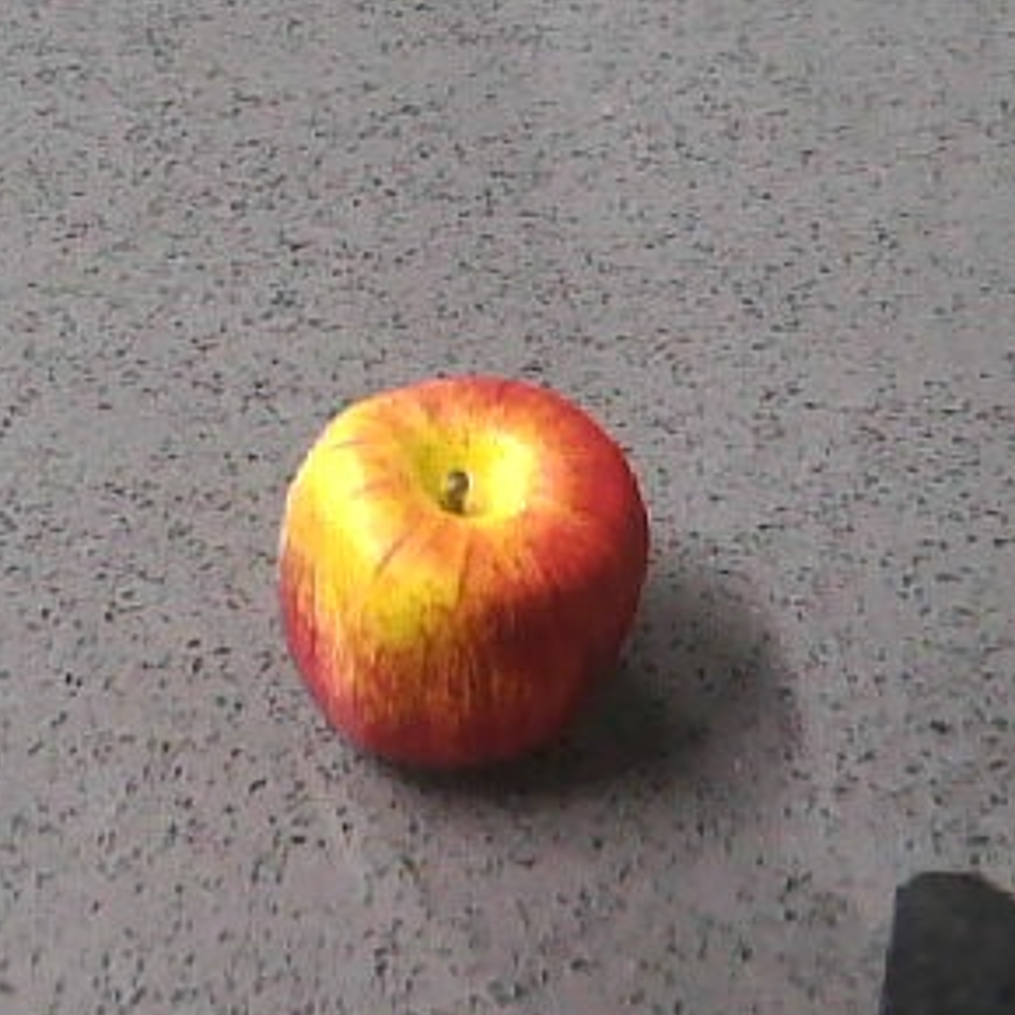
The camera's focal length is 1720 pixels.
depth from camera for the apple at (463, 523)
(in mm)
Depth: 308 millimeters.
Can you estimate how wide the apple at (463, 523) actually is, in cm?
About 6.8 centimeters.
